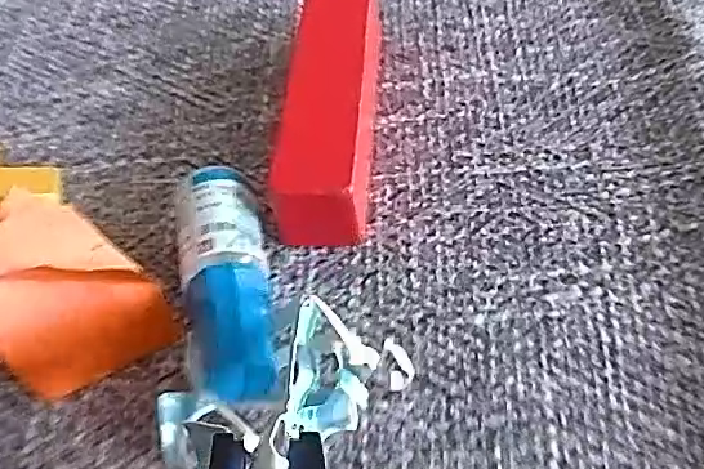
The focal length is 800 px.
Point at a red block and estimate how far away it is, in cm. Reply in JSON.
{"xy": [319, 184], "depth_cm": 17.1}
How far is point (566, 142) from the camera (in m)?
0.19
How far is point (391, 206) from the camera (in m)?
0.19
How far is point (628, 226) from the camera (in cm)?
16.8
